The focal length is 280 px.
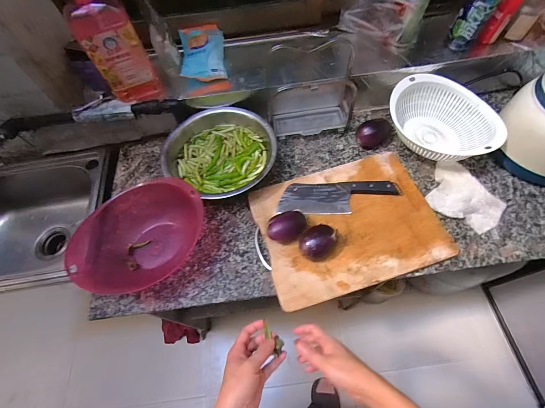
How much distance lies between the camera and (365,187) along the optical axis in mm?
657

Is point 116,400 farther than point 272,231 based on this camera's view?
Yes

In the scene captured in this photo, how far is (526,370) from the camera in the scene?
1.077 meters

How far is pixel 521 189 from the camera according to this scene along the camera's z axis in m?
0.666

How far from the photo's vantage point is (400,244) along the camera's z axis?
59.7 cm

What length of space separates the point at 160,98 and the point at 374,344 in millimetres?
1271

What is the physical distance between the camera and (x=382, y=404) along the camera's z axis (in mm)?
348

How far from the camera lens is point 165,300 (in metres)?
0.591

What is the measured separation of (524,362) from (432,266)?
94.9 cm

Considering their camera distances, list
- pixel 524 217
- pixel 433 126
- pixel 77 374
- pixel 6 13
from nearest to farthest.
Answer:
pixel 6 13 → pixel 524 217 → pixel 433 126 → pixel 77 374

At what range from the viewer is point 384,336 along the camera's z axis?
1237 mm

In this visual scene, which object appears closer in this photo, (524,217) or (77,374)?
(524,217)

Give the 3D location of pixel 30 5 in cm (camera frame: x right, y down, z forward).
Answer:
(-50.0, -41.1, 57.4)

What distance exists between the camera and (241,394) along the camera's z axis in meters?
0.347

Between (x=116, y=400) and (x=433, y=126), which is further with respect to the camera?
(x=116, y=400)

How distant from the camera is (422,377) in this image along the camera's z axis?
43.92 inches

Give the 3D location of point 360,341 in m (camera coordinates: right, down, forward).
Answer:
(0.388, 0.610, 1.230)

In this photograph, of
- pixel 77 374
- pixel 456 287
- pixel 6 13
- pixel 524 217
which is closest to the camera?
pixel 6 13

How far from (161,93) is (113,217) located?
0.339 m

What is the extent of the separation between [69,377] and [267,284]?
116.5 cm

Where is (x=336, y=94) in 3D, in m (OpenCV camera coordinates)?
(0.183, -0.312, 0.793)

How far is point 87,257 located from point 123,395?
3.701ft

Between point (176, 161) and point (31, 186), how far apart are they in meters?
0.624
